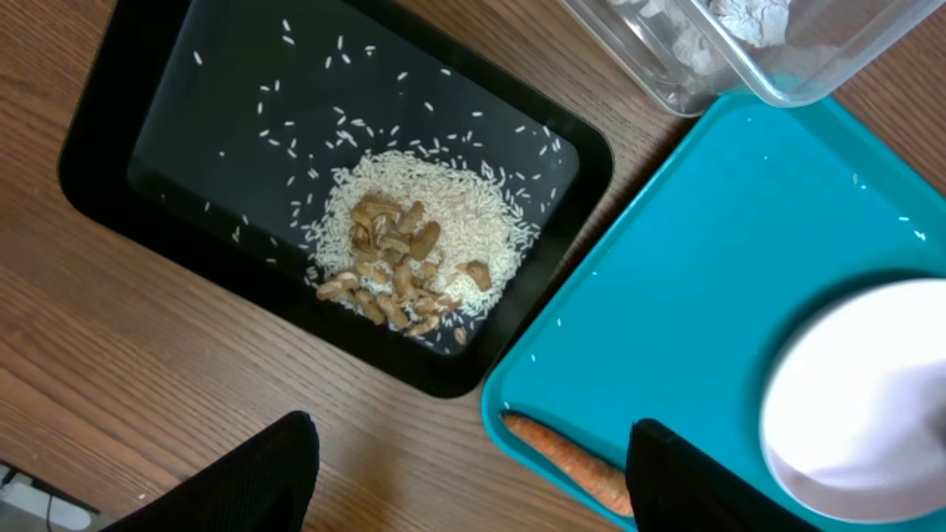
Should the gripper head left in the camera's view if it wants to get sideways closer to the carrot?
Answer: No.
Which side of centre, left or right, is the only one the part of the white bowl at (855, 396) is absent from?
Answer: Left.
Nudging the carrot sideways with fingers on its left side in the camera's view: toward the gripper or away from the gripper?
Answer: Away from the gripper.
